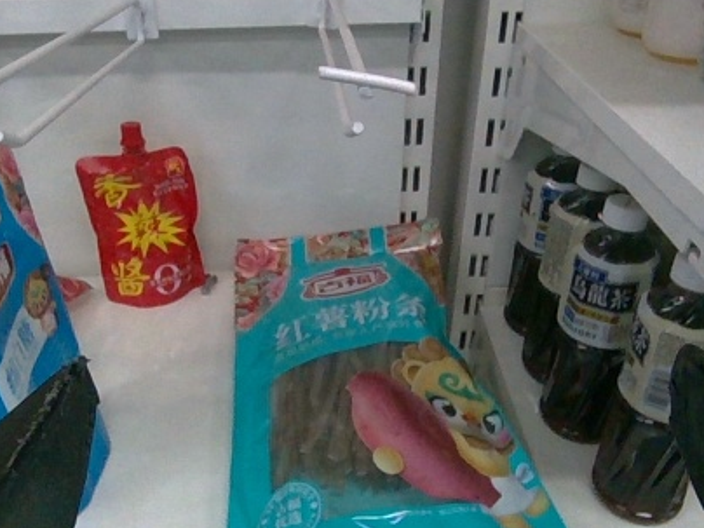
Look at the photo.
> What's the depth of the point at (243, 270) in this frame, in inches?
roughly 26.4 in
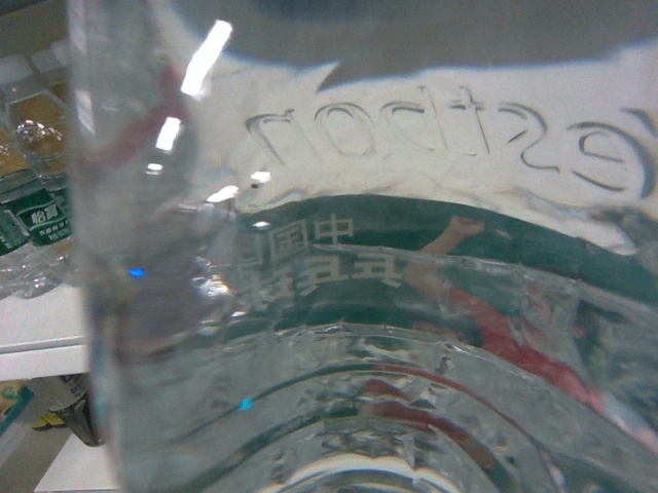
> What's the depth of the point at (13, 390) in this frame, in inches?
roughly 26.5 in
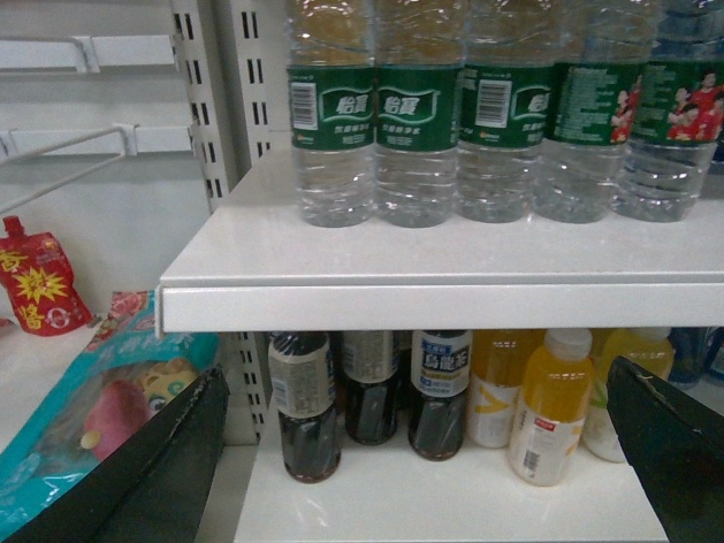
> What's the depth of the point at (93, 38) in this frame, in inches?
roughly 20.4 in
